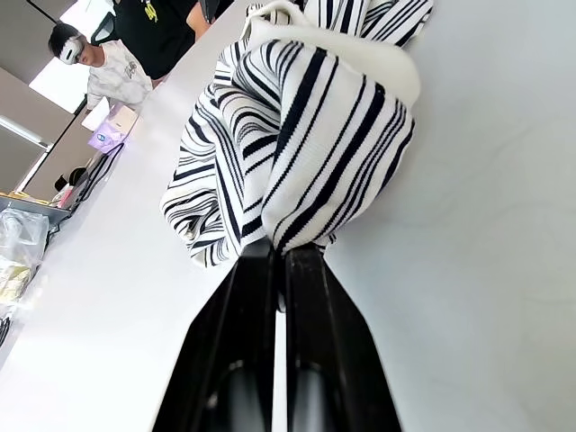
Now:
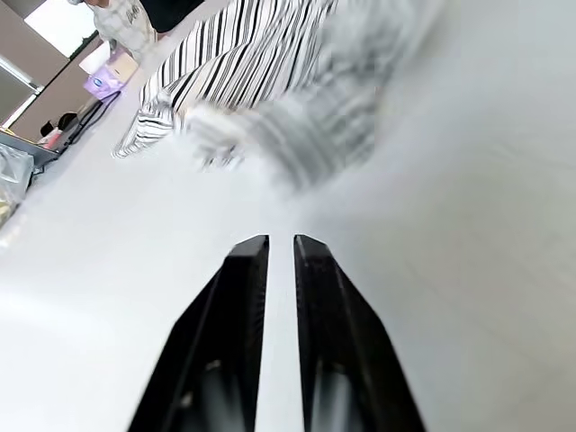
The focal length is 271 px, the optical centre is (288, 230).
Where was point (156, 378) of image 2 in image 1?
on the gripper
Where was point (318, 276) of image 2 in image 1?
on the gripper
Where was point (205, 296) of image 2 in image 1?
on the gripper
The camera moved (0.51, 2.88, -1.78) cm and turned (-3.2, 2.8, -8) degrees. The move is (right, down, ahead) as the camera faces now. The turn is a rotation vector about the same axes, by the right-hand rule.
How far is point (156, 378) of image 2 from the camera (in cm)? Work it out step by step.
Match in image 1: it moves with the camera, so can't triangulate
Depth by eye ≈ 5.5 cm
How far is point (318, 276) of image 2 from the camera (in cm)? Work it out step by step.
Match in image 1: it moves with the camera, so can't triangulate
Depth by eye ≈ 6.7 cm
